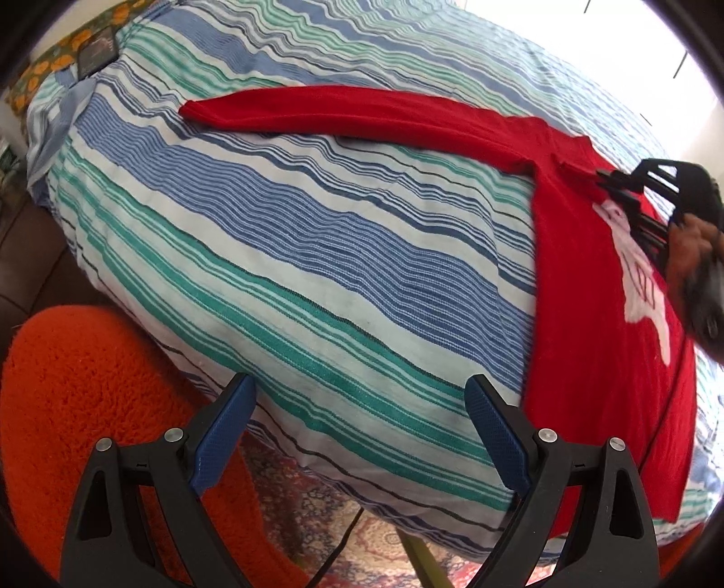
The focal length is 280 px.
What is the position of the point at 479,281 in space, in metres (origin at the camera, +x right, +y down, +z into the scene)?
(0.069, -0.010, 0.150)

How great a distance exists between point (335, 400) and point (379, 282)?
0.062 metres

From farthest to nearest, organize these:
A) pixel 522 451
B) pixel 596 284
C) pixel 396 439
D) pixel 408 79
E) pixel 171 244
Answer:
pixel 408 79, pixel 596 284, pixel 171 244, pixel 396 439, pixel 522 451

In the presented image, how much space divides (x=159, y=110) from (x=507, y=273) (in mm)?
354

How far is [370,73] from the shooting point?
253 millimetres

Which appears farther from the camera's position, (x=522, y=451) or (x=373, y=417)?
(x=373, y=417)

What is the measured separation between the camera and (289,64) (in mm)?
245

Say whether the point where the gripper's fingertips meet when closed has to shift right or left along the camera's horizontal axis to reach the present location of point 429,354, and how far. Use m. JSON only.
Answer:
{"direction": "right", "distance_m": 0.032}

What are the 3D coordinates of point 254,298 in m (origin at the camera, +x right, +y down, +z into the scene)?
(-0.048, 0.000, 0.122)

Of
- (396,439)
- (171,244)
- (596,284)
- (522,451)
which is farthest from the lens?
(596,284)

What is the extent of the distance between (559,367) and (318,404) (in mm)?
136

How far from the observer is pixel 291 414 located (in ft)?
0.353

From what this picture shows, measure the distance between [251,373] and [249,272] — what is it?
1.91 inches

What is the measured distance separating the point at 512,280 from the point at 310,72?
0.309 meters

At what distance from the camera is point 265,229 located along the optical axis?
0.143 meters

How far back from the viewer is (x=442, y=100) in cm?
23.6

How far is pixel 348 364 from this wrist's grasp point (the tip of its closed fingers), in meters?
0.018

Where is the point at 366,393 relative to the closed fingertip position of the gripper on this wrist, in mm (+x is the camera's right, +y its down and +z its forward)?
(3, 4, -19)

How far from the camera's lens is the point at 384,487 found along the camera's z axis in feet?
0.344

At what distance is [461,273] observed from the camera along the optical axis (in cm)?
15.0

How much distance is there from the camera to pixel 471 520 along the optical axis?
0.325 ft

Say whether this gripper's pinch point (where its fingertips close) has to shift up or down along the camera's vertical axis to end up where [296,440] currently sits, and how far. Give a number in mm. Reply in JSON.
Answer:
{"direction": "down", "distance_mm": 27}

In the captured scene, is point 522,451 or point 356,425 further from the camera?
point 356,425

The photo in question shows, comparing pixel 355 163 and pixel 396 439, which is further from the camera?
pixel 355 163

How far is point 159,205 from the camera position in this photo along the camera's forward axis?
0.140 meters

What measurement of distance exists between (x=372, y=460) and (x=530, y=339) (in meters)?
0.111

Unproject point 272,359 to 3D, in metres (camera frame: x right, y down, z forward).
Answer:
(-0.037, 0.025, 0.111)
